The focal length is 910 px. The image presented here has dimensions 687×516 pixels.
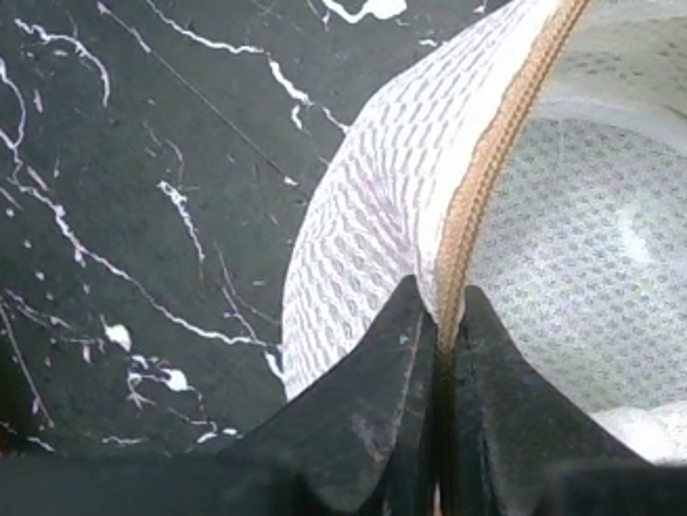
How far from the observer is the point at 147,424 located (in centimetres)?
28.5

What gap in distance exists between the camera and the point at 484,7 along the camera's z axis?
0.909 feet

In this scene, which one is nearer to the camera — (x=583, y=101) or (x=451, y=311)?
(x=451, y=311)

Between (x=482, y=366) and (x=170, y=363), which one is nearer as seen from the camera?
(x=482, y=366)

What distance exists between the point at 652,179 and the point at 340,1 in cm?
11.3

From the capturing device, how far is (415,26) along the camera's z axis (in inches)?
11.01

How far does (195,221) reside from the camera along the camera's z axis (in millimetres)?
285

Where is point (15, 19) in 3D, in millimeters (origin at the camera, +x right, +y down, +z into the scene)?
(-102, -75, 294)

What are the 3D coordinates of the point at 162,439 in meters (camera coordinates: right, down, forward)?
(-0.053, 0.054, 0.284)

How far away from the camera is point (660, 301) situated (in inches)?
9.48

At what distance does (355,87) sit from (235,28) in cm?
4.2

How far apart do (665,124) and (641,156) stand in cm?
1.1

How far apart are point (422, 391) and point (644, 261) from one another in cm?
16.1

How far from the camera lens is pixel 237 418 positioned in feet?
0.925

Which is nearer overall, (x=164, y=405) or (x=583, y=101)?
(x=583, y=101)

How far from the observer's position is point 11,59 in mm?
293

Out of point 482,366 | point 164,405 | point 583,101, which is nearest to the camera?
point 482,366

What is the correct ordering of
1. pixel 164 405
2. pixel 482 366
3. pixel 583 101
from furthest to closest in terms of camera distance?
1. pixel 164 405
2. pixel 583 101
3. pixel 482 366

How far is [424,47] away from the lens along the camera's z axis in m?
0.279

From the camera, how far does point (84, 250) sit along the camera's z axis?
28.9 cm

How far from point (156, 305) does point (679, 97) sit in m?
0.165

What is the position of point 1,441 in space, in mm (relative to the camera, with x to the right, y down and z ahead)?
(-101, 54, 289)
